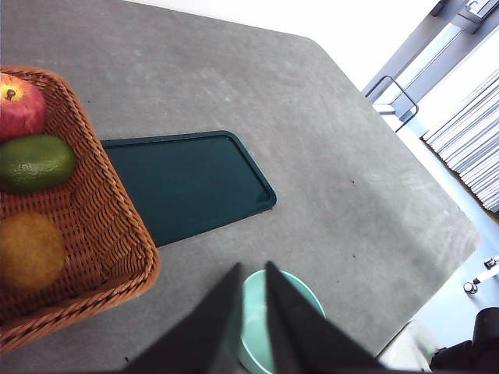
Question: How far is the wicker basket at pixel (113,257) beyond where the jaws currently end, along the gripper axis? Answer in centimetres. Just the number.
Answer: 20

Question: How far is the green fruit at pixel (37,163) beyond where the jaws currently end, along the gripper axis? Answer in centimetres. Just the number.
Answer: 23

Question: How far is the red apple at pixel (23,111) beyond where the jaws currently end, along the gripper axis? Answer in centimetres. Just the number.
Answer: 25

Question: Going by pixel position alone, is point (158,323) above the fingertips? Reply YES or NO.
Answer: NO.

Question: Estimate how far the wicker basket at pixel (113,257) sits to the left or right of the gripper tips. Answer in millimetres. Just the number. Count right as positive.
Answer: -144

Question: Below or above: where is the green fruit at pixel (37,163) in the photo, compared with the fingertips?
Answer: Above.

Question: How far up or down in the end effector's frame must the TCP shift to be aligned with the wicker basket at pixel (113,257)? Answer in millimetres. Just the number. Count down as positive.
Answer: 120

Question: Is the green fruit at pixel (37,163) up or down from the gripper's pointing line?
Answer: down

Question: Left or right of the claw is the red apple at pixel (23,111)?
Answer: left

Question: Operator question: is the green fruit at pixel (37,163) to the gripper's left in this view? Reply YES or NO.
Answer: YES.

